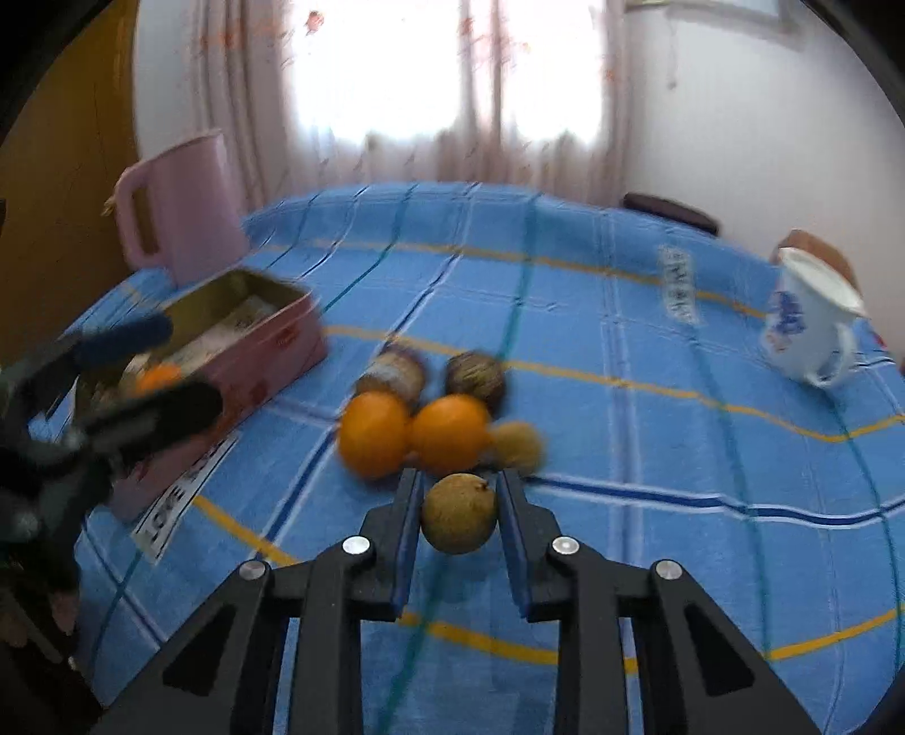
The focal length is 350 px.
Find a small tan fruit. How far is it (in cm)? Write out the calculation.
Pixel: (518, 447)
Endpoints: (491, 443), (546, 453)
Apparent size = √((546 − 491)² + (453 − 443)²) = 56 px
Real size ≈ 2.5 cm
Depth = focal length × real size / apparent size = 350 × 2.5 / 56 = 15.6 cm
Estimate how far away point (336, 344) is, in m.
0.24
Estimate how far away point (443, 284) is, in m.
0.30
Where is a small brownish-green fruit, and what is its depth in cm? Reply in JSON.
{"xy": [460, 513], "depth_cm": 10.5}
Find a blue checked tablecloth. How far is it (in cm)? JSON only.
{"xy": [651, 453], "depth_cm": 15.9}
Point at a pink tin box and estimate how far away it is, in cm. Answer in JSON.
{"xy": [266, 340], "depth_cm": 18.4}
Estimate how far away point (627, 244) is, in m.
0.30
